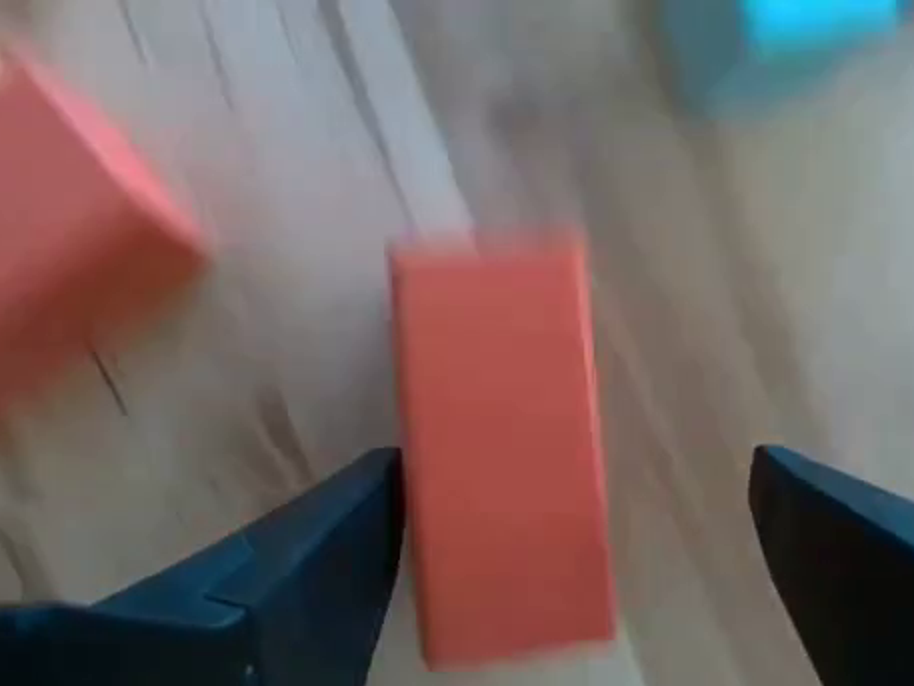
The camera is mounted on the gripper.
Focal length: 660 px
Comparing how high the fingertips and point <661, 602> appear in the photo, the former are higher.
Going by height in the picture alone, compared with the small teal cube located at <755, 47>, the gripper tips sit lower.
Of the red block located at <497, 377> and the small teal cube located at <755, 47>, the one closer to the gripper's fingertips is the red block.
